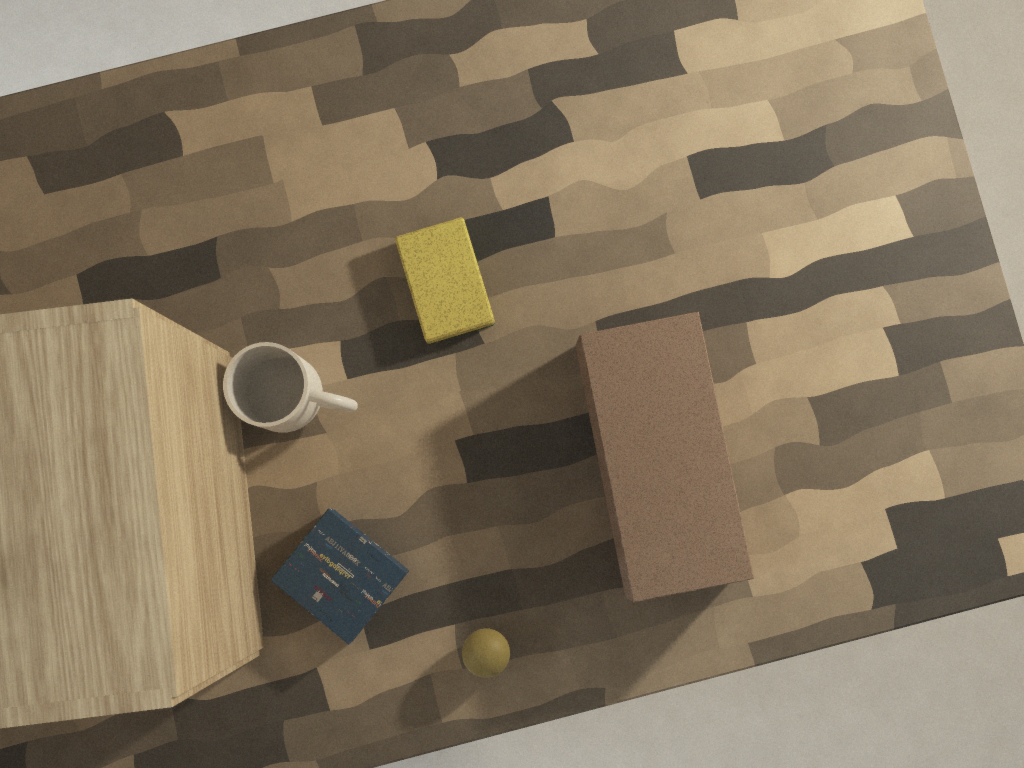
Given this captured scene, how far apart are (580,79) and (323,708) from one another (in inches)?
22.92

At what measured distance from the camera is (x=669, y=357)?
1086mm

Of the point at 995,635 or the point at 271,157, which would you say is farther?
the point at 995,635

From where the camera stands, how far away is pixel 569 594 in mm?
1145

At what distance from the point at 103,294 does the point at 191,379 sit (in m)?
0.23

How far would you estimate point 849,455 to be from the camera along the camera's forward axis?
1156 mm

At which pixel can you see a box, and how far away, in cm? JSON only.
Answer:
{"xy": [339, 575], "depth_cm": 111.4}

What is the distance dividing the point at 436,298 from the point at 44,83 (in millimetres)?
1113

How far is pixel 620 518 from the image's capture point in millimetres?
1074

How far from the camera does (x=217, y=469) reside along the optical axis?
1.04m

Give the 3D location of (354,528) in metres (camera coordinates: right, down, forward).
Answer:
(-0.131, 0.120, 1.127)

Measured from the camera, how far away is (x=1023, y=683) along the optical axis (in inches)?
75.29

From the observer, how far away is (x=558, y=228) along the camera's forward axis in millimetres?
1173

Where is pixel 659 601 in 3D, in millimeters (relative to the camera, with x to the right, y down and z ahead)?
(124, 183, 1144)

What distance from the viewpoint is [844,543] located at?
3.770 ft

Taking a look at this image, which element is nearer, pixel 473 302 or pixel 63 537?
pixel 63 537

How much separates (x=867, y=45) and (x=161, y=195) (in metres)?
0.63

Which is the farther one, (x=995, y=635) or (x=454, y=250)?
(x=995, y=635)
